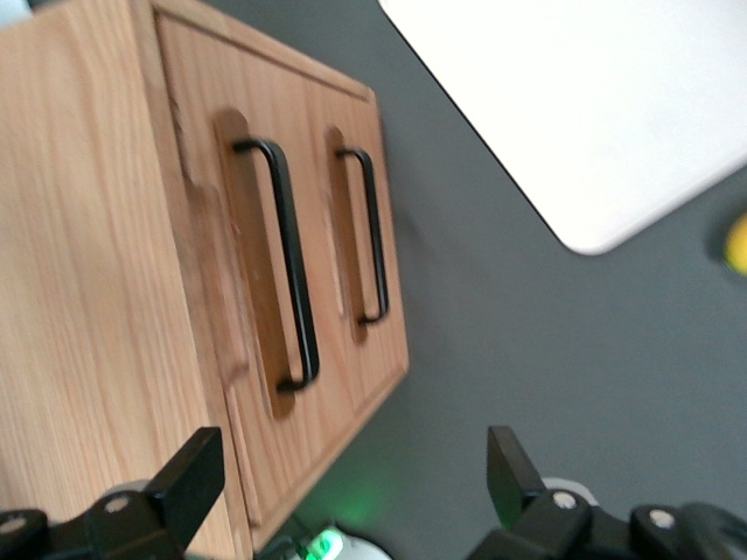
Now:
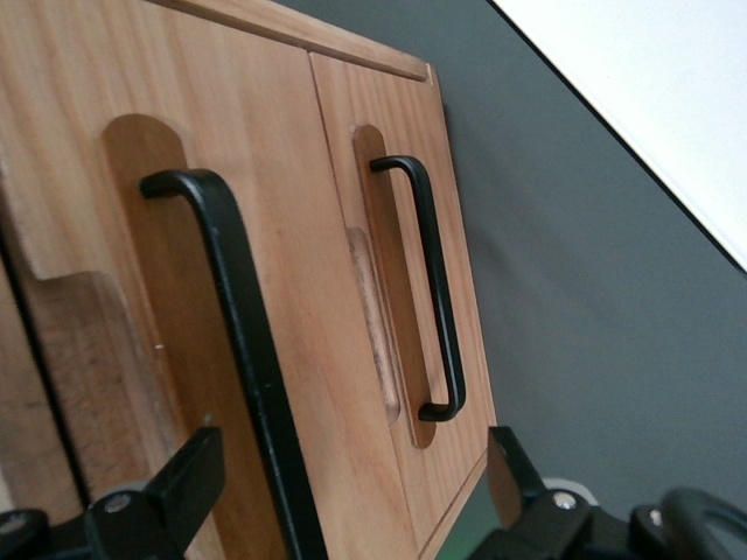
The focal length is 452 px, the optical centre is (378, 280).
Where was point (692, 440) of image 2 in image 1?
[532, 352]
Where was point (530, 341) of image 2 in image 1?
[433, 289]
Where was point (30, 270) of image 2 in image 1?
[190, 179]
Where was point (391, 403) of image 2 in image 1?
[341, 313]
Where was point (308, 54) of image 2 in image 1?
[304, 79]
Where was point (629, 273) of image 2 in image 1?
[497, 241]
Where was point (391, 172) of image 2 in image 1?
[347, 158]
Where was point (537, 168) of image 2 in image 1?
[442, 168]
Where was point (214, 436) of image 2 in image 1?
on the gripper
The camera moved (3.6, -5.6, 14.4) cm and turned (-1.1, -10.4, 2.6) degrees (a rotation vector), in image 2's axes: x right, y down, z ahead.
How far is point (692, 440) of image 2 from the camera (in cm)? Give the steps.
Match in image 1: (532, 352)
Lens distortion: small
Corrected for the turn = (532, 352) rotated by (1.1, 10.4, -2.6) degrees = (633, 339)
Parallax in y = 339 - 440 = -101 px
Pixels from centre = 339 - 280 = 59 px
Depth = (focal length * move down - pixels from centre * move ahead) / parallax = (452 * (-5.6) - 59 * 14.4) / (-101) = (-2531.2 - 849.6) / (-101) = -3380.8 / (-101) = 33.5 cm
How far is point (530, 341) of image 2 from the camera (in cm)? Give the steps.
Match in image 1: (433, 289)
Lens distortion: small
Corrected for the turn = (433, 289) rotated by (1.1, 10.4, -2.6) degrees = (519, 276)
Parallax in y = 276 - 341 = -65 px
Pixels from centre = 276 - 280 = -4 px
Depth = (focal length * move down - pixels from centre * move ahead) / parallax = (452 * (-5.6) - (-4) * 14.4) / (-65) = (-2531.2 - (-57.6)) / (-65) = -2473.6 / (-65) = 38.1 cm
